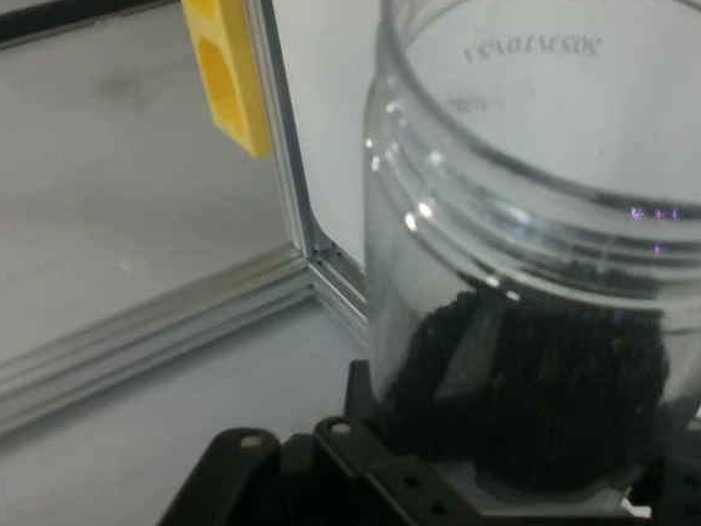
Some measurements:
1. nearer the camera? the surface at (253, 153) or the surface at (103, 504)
surface at (103, 504)
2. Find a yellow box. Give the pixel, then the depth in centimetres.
(227, 64), 87 centimeters
